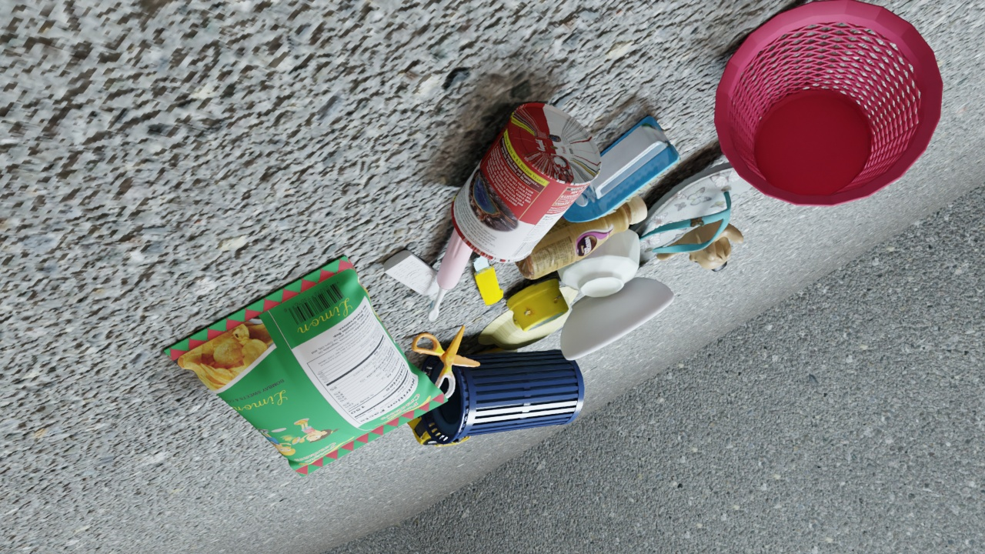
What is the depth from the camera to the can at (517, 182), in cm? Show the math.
Edge pixels: (573, 118), (470, 248)
True size across the view ≈ 14.3 cm
Apparent size = √((573 - 470)² + (248 - 118)²) = 166 px
Focal length ≈ 710 px
Depth = focal length × true size / apparent size = 710 × 14.3 / 166 = 61.2 cm
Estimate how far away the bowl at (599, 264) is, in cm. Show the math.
Edge pixels: (562, 284), (638, 236)
True size across the view ≈ 11.7 cm
Apparent size = √((638 - 562)² + (284 - 236)²) = 90 px
Depth = focal length × true size / apparent size = 710 × 11.7 / 90 = 92.3 cm
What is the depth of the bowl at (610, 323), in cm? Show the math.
Edge pixels: (560, 348), (670, 289)
True size across the view ≈ 17.7 cm
Apparent size = √((670 - 560)² + (348 - 289)²) = 125 px
Depth = focal length × true size / apparent size = 710 × 17.7 / 125 = 100.5 cm
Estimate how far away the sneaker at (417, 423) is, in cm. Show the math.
Edge pixels: (418, 442), (514, 351)
True size across the view ≈ 23.0 cm
Apparent size = √((514 - 418)² + (442 - 351)²) = 132 px
Depth = focal length × true size / apparent size = 710 × 23.0 / 132 = 123.7 cm
